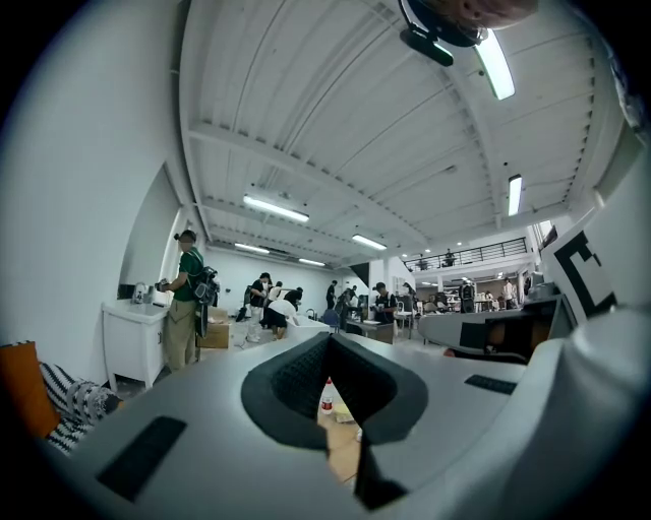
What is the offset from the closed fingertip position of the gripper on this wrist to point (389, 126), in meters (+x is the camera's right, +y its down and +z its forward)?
(0.666, -1.492, 1.188)

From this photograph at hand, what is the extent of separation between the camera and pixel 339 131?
145.0cm

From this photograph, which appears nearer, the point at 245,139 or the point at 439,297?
the point at 245,139

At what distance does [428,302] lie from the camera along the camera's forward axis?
178.67 inches

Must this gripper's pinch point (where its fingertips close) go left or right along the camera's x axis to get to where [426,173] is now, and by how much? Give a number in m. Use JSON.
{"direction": "right", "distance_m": 1.398}

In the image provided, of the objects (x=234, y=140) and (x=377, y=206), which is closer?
(x=234, y=140)

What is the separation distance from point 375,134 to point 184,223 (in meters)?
3.74

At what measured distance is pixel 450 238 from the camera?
3.54 metres

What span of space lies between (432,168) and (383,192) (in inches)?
34.22

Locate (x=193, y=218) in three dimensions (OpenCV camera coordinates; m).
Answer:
(-3.162, -0.949, 2.937)

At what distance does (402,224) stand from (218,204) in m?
4.08

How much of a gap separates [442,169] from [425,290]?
17.401 ft

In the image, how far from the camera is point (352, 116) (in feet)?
4.10

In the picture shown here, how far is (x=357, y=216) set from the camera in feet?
10.76

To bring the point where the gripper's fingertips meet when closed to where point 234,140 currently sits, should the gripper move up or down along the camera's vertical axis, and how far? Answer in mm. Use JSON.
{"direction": "up", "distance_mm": 1429}

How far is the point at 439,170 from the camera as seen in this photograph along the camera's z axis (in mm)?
1668

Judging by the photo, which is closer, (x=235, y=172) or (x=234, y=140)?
(x=234, y=140)

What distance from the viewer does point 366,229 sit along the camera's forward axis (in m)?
3.81

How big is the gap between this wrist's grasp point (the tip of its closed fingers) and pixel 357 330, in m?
3.17

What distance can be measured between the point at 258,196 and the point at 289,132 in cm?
152.0

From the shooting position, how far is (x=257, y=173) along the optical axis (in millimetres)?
2129

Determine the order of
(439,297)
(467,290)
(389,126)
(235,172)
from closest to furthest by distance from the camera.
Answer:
(389,126) → (235,172) → (467,290) → (439,297)

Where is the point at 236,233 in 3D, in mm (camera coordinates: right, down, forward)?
(-2910, -827, 4524)

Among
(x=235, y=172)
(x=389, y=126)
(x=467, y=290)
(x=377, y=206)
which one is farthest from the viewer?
(x=467, y=290)

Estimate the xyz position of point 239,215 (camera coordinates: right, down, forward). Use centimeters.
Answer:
(-194.5, -95.9, 310.8)

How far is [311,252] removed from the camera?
5.67m

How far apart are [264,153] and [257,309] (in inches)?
119.68
